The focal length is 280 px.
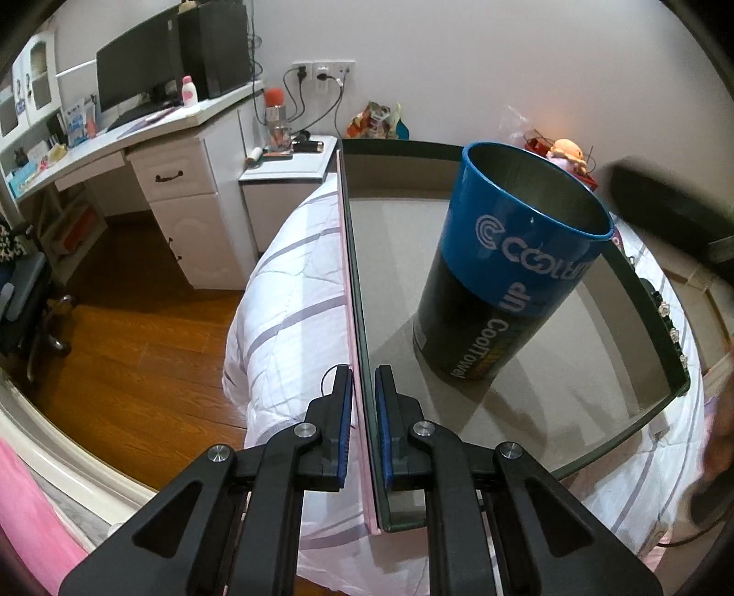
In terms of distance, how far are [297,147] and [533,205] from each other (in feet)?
3.334

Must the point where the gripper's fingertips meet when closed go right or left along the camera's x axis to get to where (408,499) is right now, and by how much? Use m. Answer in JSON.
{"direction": "right", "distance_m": 0.022}

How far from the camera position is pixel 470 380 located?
14.6 cm

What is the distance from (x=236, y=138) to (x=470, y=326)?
954 mm

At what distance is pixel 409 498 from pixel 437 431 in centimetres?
6.0

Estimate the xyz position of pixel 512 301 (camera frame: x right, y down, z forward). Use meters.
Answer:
(0.055, 0.000, 0.092)

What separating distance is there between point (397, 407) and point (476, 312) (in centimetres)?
4.8

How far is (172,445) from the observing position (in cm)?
67.0

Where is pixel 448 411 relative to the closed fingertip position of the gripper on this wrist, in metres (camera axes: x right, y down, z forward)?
(0.048, 0.024, 0.008)

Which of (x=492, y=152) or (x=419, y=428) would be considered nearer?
(x=419, y=428)

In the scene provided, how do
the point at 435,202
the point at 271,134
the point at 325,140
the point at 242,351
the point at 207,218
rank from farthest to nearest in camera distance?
the point at 325,140, the point at 271,134, the point at 207,218, the point at 435,202, the point at 242,351

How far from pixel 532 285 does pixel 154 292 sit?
136.8 cm

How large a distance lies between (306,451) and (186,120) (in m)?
0.793

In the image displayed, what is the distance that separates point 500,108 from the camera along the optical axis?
84.3cm

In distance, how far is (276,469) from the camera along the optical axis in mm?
60

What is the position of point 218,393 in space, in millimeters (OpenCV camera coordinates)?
(-457, 295, 800)

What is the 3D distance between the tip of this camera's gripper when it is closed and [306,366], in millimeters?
37

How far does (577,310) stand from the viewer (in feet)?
0.611

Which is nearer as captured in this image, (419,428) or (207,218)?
(419,428)

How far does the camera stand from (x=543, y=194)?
10.5 cm

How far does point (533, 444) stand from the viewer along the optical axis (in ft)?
0.407

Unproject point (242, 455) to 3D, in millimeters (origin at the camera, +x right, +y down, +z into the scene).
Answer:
(-34, 44, 68)

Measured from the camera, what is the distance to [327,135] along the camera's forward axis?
40.65 inches

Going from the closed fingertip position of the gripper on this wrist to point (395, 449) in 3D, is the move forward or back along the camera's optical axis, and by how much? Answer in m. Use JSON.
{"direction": "back", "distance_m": 0.058}

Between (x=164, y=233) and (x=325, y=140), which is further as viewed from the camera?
(x=325, y=140)

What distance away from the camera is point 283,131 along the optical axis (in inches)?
34.74

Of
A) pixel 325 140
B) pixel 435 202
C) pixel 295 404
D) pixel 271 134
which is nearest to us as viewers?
pixel 295 404
